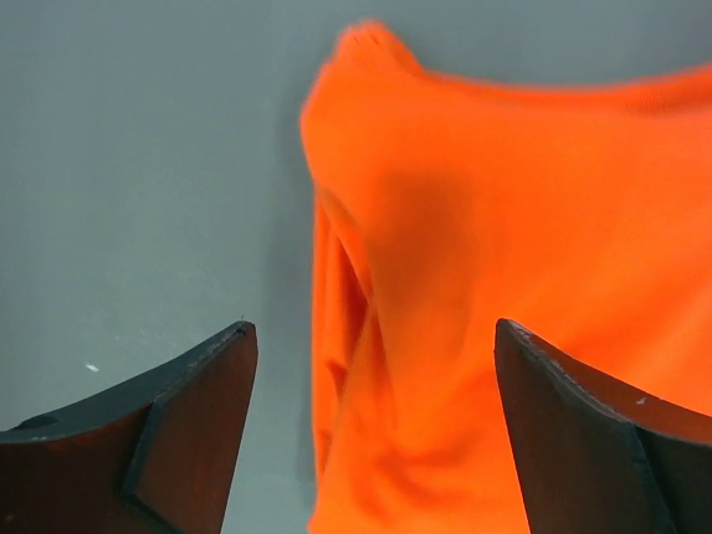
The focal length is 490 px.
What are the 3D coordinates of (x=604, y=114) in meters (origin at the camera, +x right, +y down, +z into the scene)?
(0.078, -0.048, 0.150)

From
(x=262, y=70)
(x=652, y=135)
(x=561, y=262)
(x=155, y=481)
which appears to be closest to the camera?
(x=155, y=481)

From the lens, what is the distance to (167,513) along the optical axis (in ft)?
0.290

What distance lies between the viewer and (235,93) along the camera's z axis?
22.4cm

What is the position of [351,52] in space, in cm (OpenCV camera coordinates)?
(-0.2, -7.9, 18.0)

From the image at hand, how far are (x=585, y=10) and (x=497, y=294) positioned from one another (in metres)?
0.140

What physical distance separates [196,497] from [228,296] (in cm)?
13.3

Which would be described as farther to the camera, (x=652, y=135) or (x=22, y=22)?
(x=22, y=22)

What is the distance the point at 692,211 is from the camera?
16.5 cm

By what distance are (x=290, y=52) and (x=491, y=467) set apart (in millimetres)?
195

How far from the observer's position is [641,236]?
6.60 inches

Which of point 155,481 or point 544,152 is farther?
point 544,152

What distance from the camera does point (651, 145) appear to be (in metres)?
0.148

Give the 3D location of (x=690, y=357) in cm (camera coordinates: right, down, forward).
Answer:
(12.8, 3.4, 18.0)

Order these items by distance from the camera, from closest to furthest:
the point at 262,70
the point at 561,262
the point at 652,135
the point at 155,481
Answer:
1. the point at 155,481
2. the point at 652,135
3. the point at 561,262
4. the point at 262,70

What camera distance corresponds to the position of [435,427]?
0.605ft

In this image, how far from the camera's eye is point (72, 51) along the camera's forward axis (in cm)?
22.9

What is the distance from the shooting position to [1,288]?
0.236 meters

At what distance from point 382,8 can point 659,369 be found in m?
0.191

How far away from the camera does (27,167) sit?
0.233m

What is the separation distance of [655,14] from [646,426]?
0.214 m

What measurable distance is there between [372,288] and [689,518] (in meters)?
0.119

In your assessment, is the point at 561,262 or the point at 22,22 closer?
the point at 561,262
